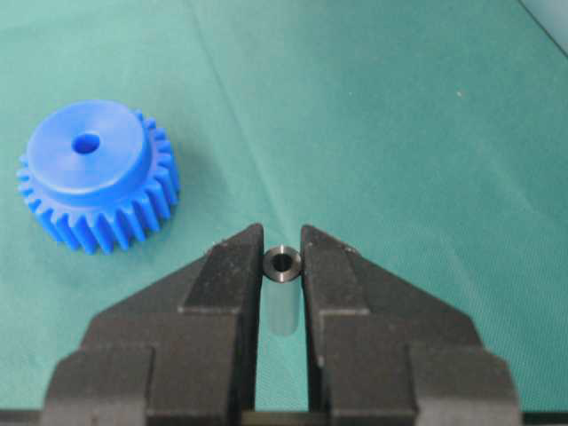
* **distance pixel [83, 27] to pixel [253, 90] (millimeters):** 132
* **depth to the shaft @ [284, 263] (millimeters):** 156
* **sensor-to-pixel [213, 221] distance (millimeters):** 313
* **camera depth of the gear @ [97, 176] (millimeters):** 276
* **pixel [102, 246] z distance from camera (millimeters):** 297
